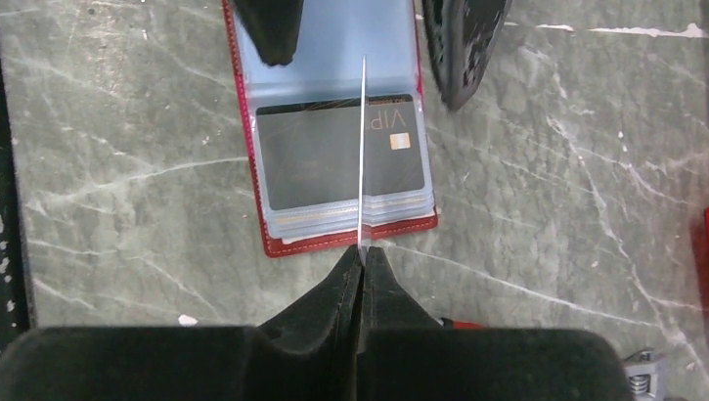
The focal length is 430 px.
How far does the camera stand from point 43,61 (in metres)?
0.22

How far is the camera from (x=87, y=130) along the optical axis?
223mm

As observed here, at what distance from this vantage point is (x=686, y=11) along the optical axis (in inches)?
11.00

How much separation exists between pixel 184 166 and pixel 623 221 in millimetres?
295

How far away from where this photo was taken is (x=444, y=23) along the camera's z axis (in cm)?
9.5

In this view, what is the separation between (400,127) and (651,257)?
22.7cm

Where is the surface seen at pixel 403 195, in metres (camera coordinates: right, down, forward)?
(0.027, -0.003, 0.235)

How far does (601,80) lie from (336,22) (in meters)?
0.18

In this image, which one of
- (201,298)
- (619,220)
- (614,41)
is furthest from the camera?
(619,220)

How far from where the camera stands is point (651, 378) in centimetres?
30.3

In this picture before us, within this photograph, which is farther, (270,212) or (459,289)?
(459,289)

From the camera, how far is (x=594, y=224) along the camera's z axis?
290mm

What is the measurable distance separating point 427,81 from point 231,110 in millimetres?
114

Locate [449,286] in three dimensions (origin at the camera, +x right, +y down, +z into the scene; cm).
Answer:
(6.2, 5.6, 27.5)

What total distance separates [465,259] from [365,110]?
0.389 ft

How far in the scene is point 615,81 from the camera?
27.7 cm

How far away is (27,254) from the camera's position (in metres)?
0.23

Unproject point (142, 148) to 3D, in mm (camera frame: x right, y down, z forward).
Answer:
(-111, -27, 229)

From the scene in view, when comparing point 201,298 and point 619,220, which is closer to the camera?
point 201,298

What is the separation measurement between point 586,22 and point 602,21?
0.043 feet

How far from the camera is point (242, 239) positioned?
24.5 cm

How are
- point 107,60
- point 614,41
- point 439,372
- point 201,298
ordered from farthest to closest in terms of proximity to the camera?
1. point 614,41
2. point 201,298
3. point 107,60
4. point 439,372
